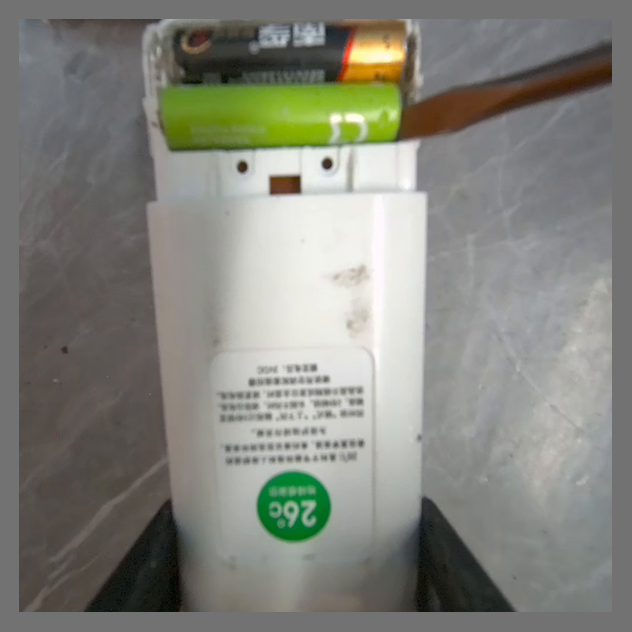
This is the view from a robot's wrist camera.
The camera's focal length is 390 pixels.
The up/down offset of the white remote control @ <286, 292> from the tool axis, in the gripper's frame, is 5.5 centimetres up.
